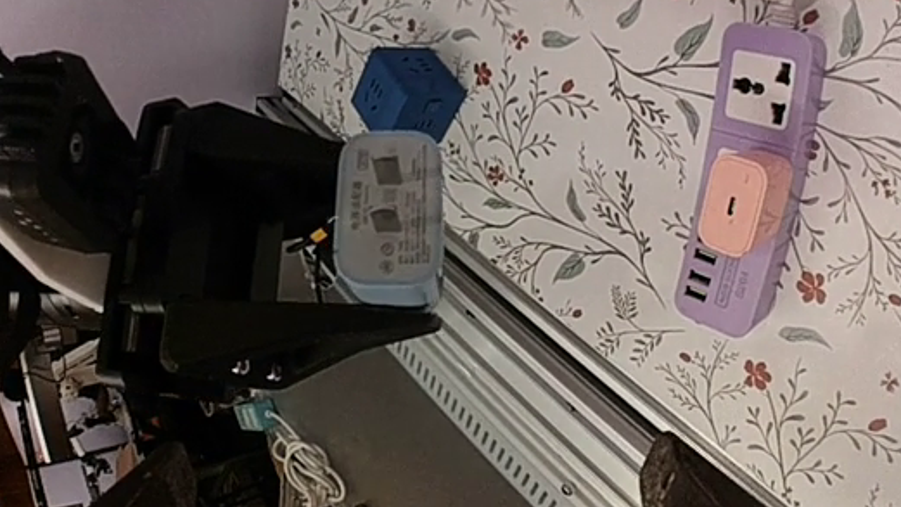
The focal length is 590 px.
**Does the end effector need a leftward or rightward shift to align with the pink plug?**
Right.

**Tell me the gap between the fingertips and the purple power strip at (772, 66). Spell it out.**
Twenty-five centimetres.

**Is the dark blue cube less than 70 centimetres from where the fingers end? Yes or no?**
Yes.

